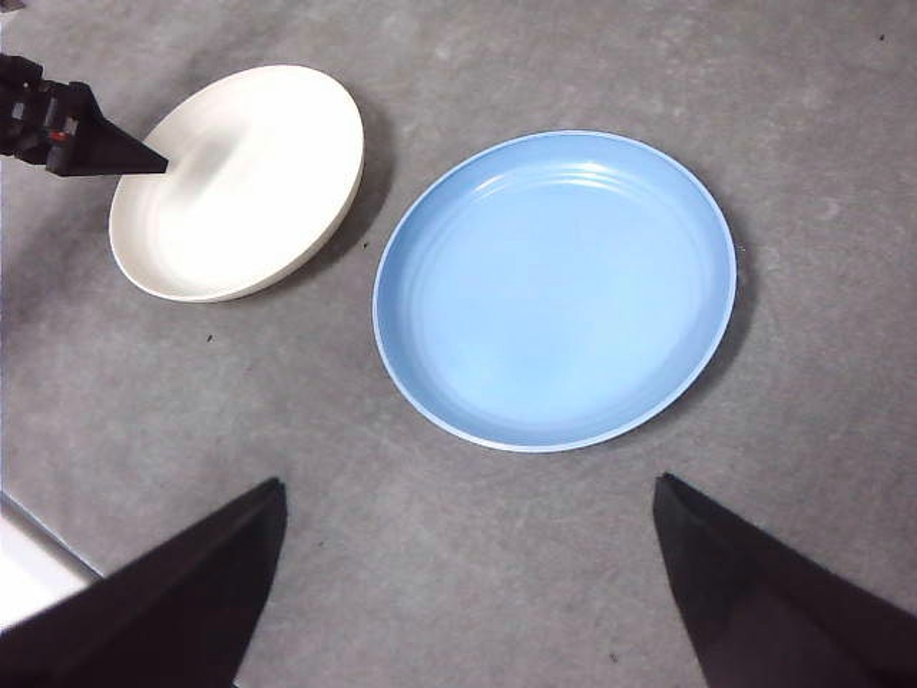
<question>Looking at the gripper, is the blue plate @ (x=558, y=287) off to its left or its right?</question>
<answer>Right.</answer>
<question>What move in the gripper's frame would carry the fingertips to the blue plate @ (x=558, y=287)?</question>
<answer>Right by 5.1 cm; down by 3.4 cm; forward by 25.6 cm.</answer>
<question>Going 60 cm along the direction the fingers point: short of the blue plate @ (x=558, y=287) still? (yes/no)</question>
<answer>No.</answer>
